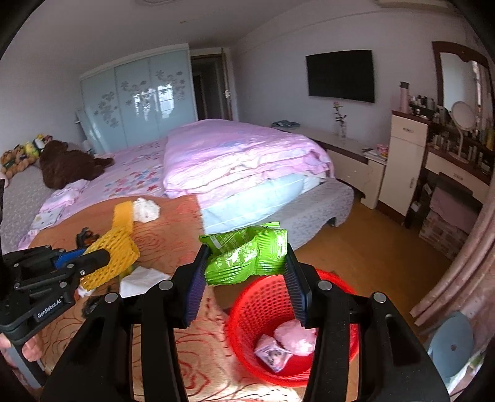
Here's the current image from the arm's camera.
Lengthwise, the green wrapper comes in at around 0.044m.
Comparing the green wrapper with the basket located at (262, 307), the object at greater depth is the basket.
